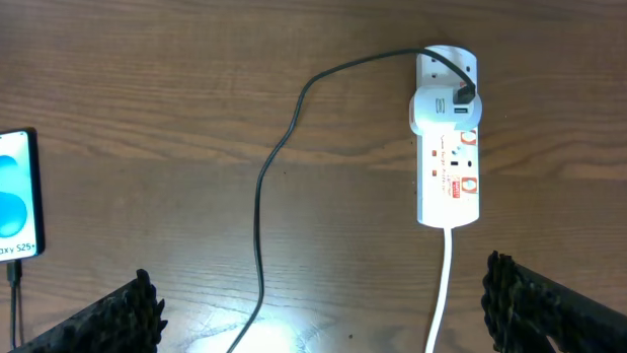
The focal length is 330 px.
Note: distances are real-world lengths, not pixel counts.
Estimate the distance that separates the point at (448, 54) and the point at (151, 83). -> 35.7 cm
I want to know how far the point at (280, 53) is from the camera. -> Somewhere near 40.5 cm.
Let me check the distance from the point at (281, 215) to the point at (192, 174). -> It's about 11.8 cm.
